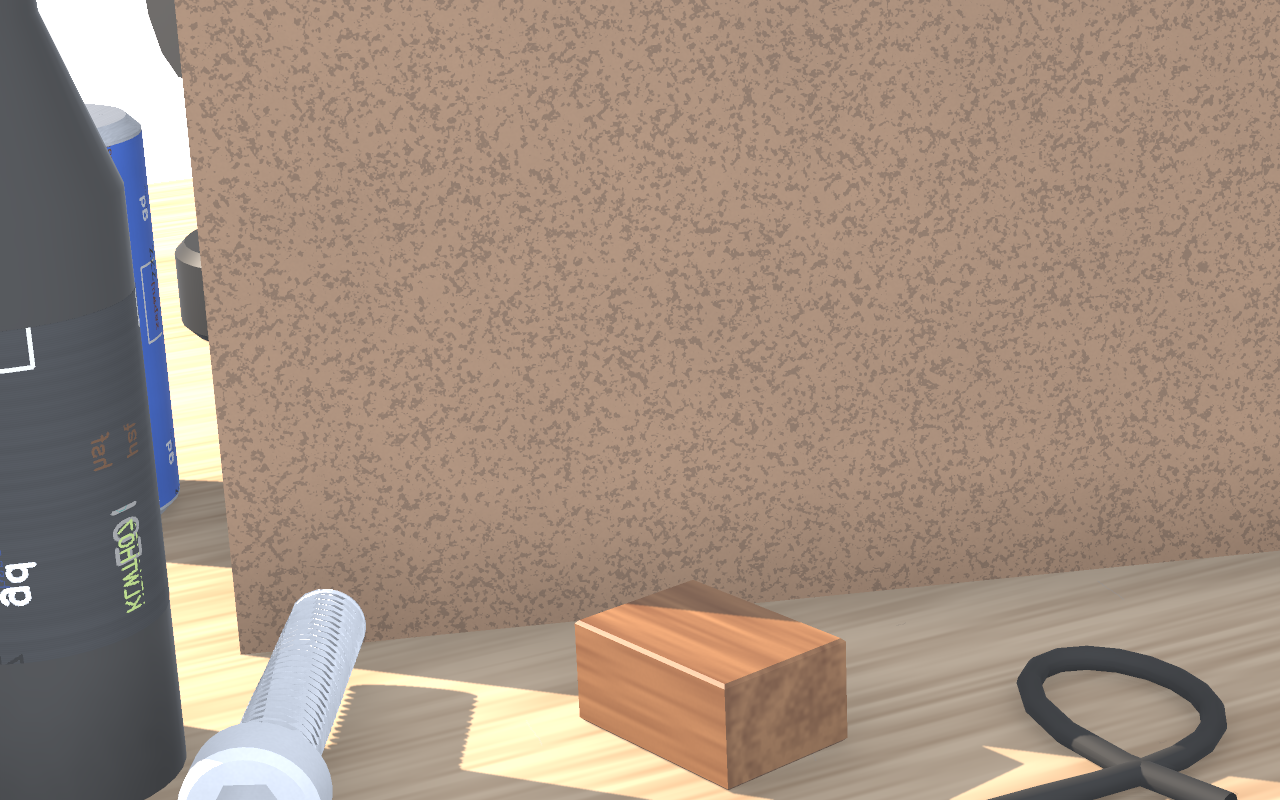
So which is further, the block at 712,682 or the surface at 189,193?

The surface at 189,193

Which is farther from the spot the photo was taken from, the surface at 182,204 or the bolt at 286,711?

The surface at 182,204

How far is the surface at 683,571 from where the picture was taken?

Roughly 63.0 centimetres

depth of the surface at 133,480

Roughly 52.4 centimetres

